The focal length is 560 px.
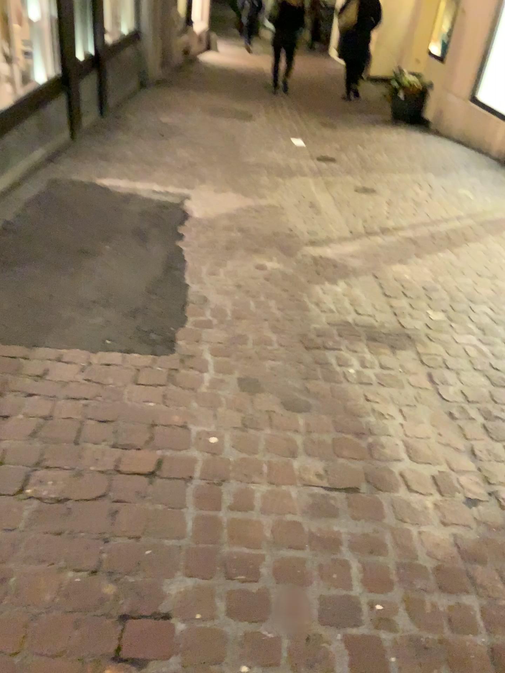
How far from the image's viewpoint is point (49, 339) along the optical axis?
214 cm

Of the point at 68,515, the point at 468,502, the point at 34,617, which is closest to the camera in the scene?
the point at 34,617

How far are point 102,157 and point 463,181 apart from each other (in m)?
3.11

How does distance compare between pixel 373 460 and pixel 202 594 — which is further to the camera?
pixel 373 460

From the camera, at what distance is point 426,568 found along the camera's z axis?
4.72 ft

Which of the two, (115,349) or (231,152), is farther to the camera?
(231,152)

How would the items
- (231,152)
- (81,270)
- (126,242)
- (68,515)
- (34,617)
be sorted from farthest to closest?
(231,152) > (126,242) > (81,270) > (68,515) > (34,617)

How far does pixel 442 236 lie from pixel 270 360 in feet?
6.54

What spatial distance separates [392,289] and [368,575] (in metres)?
1.75

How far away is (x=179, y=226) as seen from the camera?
10.8ft

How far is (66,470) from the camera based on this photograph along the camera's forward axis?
1.58 m

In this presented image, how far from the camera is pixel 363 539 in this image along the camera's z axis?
1.50m

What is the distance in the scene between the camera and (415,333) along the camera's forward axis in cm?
251

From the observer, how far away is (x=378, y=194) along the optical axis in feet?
14.2

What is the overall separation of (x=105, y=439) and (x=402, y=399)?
3.52 feet

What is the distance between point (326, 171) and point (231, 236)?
1865 mm

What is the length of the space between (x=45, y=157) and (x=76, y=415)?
9.34 ft

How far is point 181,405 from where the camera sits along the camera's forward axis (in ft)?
6.19

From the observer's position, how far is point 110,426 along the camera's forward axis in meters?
1.75

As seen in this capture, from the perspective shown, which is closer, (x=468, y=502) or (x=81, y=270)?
(x=468, y=502)

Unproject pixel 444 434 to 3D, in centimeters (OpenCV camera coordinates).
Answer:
(67, 36, 193)

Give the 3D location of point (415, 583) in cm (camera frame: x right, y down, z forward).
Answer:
(41, 64, 140)

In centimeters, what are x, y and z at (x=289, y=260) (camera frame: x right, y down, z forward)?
(21, -38, 305)
